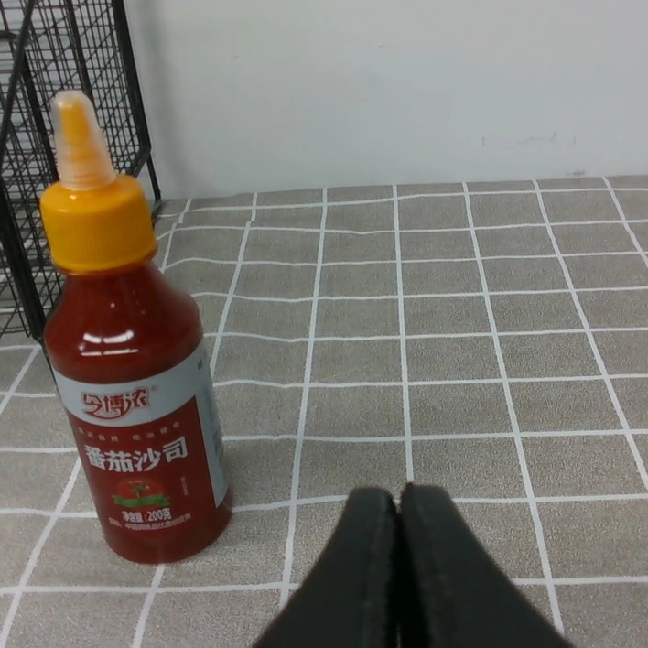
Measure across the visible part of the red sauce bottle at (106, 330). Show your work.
Actual span ≈ 5.1 cm
Endpoints: (46, 349), (195, 303)
Apparent span = sqrt((195 - 46)^2 + (349 - 303)^2) = 156 px
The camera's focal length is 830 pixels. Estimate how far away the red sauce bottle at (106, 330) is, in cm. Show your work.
Depth = focal length * actual span / apparent span = 830 * 5.1 / 156 = 27.1 cm
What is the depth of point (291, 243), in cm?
53.4
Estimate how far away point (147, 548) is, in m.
0.32
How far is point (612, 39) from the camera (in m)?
0.54
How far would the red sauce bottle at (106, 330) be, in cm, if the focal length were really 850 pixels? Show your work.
Depth = focal length * actual span / apparent span = 850 * 5.1 / 156 = 27.8 cm
